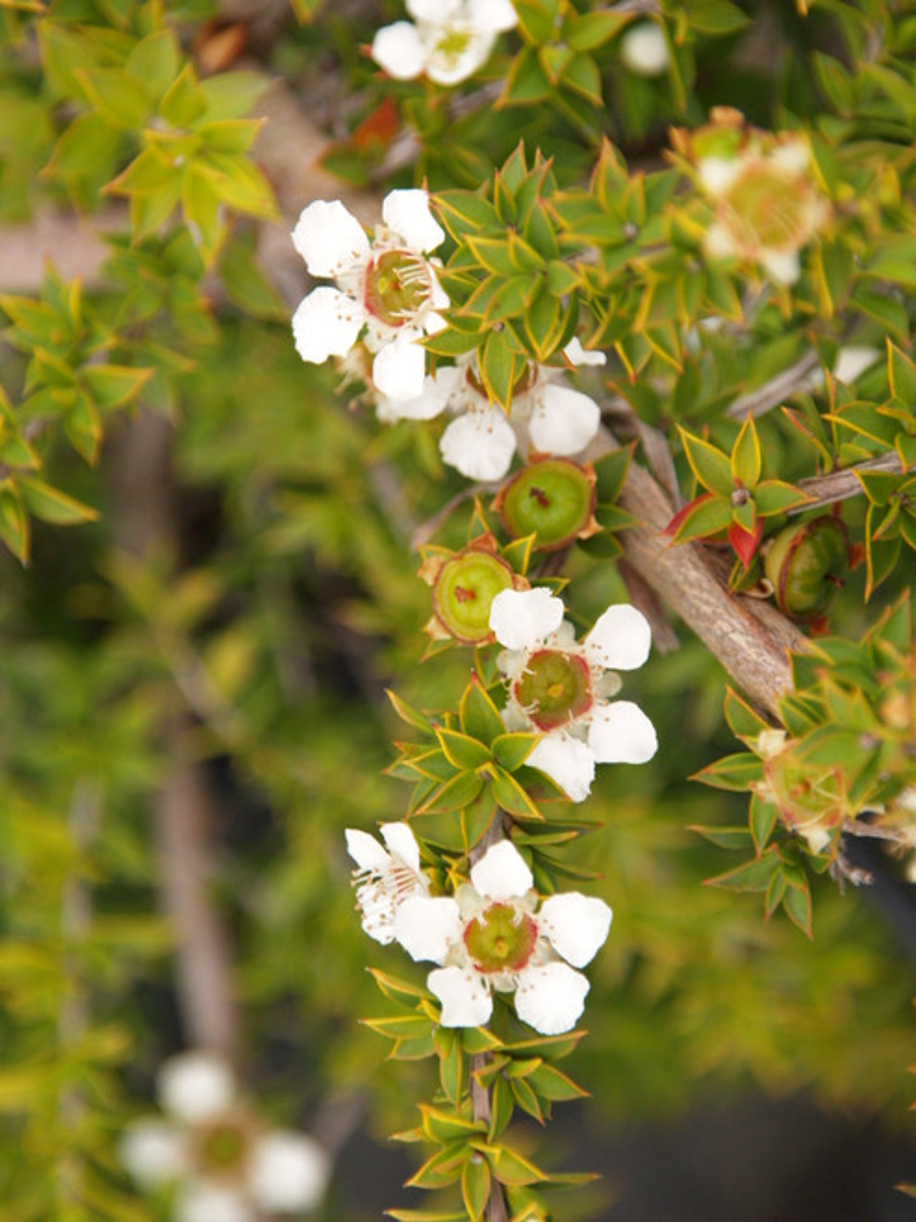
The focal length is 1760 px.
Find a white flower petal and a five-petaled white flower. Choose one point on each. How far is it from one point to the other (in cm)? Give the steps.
White flower petal: at (329, 238), depth ≈ 12.9 cm
Five-petaled white flower: at (499, 429), depth ≈ 13.0 cm
Gap across the image ≈ 1.9 cm
Depth gap = 13.0 - 12.9 = 0.1 cm
Distance = √(gap across the image² + depth gap²) = √(1.9² + 0.1²) = 1.9 cm
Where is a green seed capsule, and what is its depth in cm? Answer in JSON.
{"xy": [809, 566], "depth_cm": 12.6}
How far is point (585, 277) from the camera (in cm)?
12.3
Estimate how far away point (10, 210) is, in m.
0.162
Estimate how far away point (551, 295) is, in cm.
12.3
